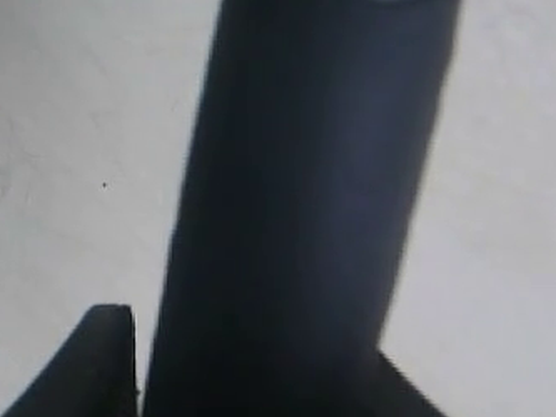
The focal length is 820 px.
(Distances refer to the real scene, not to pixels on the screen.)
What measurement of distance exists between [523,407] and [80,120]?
13.2 cm

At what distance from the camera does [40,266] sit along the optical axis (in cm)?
22.8

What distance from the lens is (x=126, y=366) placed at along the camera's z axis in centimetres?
10.3

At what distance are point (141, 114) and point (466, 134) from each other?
0.280ft

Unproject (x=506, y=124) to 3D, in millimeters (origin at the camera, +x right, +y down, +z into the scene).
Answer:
(51, -19, 190)

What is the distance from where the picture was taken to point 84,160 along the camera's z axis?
22.5 centimetres

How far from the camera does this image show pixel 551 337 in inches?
7.30

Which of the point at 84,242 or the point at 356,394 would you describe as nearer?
the point at 356,394

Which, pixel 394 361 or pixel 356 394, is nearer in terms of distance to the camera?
pixel 356 394

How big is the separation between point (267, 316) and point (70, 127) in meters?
0.160

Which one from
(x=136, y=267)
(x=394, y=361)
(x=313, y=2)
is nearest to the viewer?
(x=313, y=2)

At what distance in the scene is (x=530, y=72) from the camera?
189mm

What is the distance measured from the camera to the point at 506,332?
18.8 cm

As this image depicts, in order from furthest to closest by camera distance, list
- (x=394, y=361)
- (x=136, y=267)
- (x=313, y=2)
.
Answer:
1. (x=136, y=267)
2. (x=394, y=361)
3. (x=313, y=2)

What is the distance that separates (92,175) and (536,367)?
120mm

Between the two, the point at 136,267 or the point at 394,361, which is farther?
the point at 136,267

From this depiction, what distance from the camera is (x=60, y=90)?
9.03 inches

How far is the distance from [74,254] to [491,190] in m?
0.110

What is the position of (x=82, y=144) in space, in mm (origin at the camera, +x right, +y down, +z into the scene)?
(-55, -18, 226)

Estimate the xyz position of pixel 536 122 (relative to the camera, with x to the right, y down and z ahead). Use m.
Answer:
(0.057, -0.019, 0.188)

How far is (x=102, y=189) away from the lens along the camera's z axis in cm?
22.3

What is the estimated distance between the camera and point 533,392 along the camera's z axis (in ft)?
0.611
